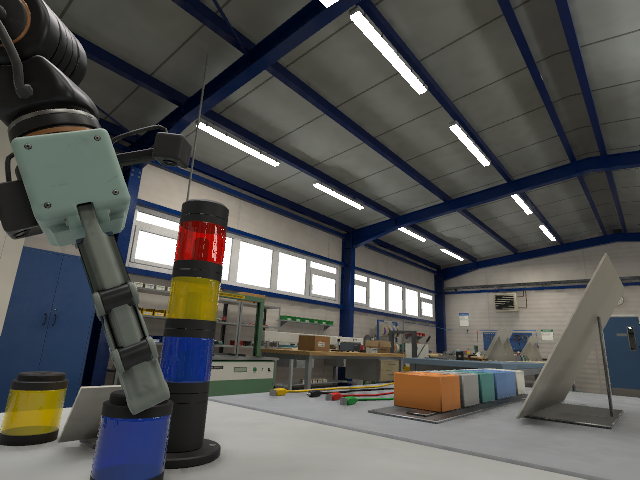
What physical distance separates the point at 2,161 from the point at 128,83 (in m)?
3.27

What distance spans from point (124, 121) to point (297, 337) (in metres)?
3.87

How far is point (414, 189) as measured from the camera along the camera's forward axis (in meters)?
7.99

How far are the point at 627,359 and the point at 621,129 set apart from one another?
6.92 metres

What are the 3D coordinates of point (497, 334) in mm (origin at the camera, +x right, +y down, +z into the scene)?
(1465, 780, 3245)

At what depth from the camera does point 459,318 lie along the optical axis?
1302.1 centimetres

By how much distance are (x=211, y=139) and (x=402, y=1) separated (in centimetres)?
337.5

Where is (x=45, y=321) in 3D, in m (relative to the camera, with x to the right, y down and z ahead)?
(-2.975, 0.883, 4.260)

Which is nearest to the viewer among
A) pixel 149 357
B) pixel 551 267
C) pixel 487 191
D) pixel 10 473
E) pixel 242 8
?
pixel 149 357

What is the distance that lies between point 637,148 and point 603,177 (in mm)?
1318

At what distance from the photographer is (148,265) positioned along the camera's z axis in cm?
586.7

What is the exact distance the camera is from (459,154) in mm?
6773

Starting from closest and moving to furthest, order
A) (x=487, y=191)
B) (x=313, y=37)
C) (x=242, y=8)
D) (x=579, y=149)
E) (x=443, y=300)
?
(x=242, y=8) → (x=313, y=37) → (x=579, y=149) → (x=487, y=191) → (x=443, y=300)

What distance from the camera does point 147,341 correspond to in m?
0.27

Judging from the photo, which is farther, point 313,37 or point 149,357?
point 313,37

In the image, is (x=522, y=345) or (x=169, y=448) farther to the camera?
(x=522, y=345)

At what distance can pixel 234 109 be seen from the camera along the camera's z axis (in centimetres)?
540.2

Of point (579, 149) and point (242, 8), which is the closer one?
point (242, 8)

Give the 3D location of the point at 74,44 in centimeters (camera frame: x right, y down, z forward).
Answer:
(-20.6, -16.4, 33.0)

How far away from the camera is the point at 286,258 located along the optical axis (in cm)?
819.1

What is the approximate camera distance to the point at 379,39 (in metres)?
3.97

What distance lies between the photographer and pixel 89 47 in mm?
4224

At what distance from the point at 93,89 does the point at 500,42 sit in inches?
194.17
